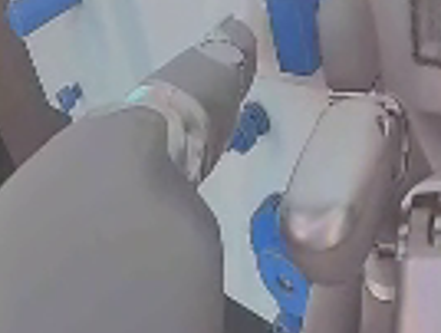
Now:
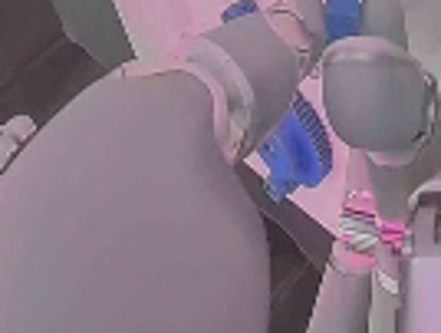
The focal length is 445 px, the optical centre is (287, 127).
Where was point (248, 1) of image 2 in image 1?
[256, 112]
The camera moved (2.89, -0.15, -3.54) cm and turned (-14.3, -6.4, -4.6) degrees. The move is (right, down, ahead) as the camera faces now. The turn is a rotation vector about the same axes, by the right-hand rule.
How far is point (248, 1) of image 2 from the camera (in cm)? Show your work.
Same point in image 1: (256, 112)
Lens distortion: too large to triangulate
Depth by eye ≈ 21.2 cm
